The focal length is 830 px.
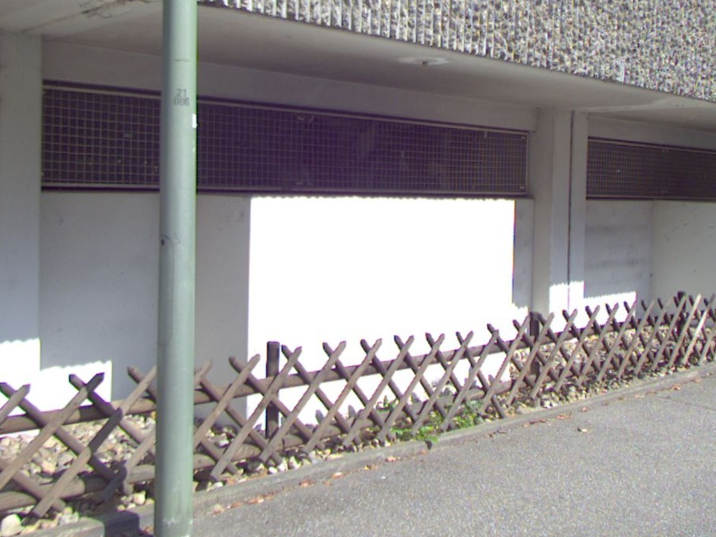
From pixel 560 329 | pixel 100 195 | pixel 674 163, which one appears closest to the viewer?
pixel 100 195

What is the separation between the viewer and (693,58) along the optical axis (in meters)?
5.97

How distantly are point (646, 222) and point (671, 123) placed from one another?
1169 mm

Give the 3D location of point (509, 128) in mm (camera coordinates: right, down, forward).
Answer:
(1381, -1235, 7544)

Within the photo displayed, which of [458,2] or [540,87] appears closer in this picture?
[458,2]

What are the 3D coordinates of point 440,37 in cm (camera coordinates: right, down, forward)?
(42, -114, 420)

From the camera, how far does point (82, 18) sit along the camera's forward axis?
4.02 m

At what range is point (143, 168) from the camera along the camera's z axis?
5.08 meters

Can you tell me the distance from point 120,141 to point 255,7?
6.11 feet

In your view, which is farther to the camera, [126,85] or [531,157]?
[531,157]

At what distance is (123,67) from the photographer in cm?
487

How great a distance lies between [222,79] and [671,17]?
3143mm

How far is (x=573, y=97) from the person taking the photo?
7011mm

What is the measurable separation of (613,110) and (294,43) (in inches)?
179

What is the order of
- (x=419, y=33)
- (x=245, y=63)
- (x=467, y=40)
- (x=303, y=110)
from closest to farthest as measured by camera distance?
(x=419, y=33) < (x=467, y=40) < (x=245, y=63) < (x=303, y=110)

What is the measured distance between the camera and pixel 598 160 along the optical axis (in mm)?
8463

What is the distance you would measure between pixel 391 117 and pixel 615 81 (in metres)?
1.70

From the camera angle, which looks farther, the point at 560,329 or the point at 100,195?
the point at 560,329

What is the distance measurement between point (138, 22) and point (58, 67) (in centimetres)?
86

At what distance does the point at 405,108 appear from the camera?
6505 mm

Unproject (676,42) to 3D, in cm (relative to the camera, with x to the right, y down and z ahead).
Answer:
(223, -153, 579)

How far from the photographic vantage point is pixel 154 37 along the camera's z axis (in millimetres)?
4482

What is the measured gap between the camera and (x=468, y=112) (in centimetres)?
701
